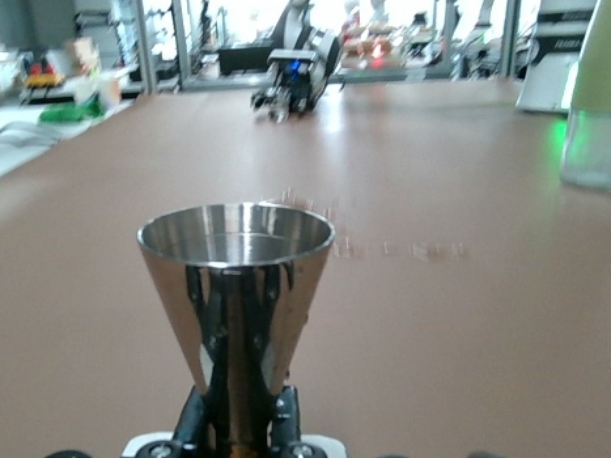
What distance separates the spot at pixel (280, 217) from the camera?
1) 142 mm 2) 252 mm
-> 1) 142 mm
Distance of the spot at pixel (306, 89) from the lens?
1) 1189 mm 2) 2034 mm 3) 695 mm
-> 1) 1189 mm
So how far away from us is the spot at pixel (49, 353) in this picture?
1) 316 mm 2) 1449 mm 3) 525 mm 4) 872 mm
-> 1) 316 mm
